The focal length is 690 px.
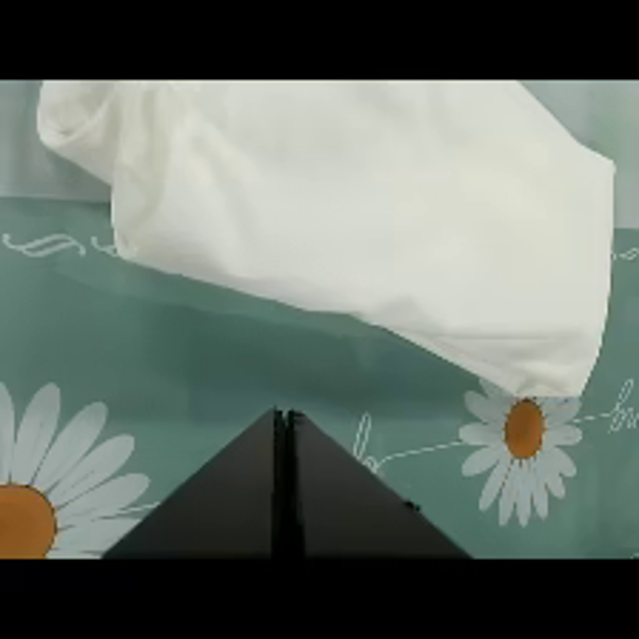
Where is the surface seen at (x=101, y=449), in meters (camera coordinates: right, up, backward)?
(-0.082, -0.050, -0.287)

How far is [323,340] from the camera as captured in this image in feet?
1.15

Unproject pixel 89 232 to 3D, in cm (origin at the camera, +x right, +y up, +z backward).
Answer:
(-8.6, 4.1, -28.5)

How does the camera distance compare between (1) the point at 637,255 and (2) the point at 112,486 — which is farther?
(1) the point at 637,255

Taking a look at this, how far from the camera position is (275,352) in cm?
33.3

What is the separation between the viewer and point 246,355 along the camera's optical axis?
0.33 metres

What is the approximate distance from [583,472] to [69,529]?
1.121ft

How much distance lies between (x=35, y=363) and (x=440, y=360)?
222mm

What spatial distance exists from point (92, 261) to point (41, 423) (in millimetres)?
69

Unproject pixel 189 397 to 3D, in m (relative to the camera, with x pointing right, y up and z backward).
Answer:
(-0.049, -0.030, -0.309)

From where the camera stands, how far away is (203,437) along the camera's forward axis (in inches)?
12.29

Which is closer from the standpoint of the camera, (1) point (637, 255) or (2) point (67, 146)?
(2) point (67, 146)

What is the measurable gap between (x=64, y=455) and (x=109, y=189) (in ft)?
0.37

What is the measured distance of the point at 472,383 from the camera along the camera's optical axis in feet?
1.34

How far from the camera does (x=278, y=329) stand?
0.33 m

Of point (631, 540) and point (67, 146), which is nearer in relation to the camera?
point (67, 146)

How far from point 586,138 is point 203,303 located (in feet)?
1.01

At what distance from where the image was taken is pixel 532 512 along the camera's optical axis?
0.44m

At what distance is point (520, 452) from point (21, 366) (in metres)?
0.30

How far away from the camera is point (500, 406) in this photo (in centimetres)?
42.1

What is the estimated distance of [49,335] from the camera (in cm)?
27.6
